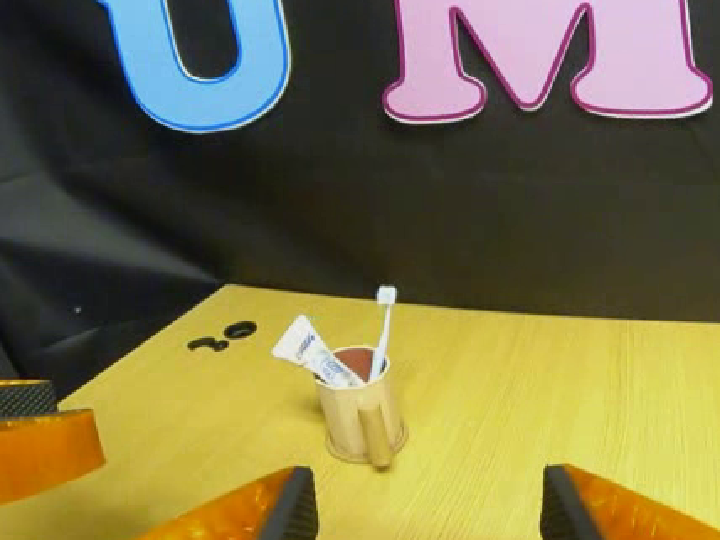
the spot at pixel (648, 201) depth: 21.0 inches.
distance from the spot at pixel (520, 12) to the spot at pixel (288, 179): 15.5 inches.
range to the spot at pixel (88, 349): 40.1 inches.
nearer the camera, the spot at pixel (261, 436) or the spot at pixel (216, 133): The spot at pixel (261, 436).
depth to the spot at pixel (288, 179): 28.6 inches.
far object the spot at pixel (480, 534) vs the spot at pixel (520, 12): The spot at pixel (520, 12).
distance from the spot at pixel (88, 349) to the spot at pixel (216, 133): 24.5 inches.
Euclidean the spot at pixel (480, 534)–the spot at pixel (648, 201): 16.9 inches.
